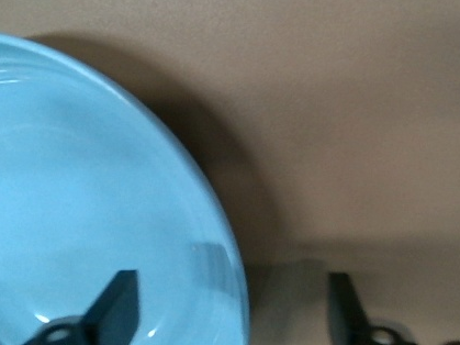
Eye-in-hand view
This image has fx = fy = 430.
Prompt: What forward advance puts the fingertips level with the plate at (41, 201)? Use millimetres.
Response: I'd say 29 mm.

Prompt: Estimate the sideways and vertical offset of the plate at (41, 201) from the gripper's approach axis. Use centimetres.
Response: Move the gripper 8.8 cm to the left and 2.7 cm up.

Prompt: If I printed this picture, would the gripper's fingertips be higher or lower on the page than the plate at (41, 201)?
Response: In the picture, the gripper's fingertips appear lower than the plate at (41, 201).

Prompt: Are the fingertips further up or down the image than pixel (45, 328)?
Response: The fingertips are further up in the image.

